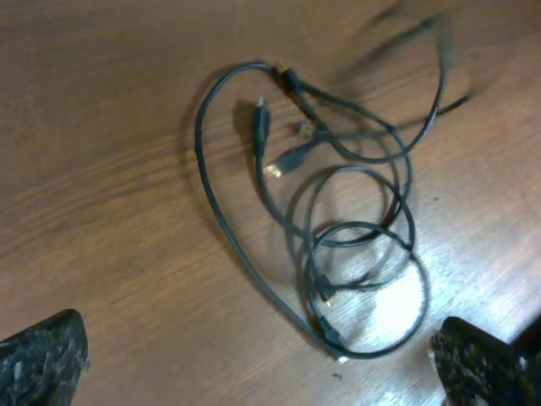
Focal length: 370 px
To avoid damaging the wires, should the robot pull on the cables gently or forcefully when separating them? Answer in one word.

Gently

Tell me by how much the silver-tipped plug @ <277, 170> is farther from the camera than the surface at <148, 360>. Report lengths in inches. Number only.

2.6

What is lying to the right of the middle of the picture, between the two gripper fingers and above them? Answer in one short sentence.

It is a tangle of dark cables with plugs on their ends.

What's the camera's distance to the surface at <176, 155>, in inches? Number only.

12.2

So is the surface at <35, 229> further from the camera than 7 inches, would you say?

yep

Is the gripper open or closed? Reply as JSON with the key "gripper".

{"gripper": "open"}

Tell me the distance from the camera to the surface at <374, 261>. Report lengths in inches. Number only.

14.0

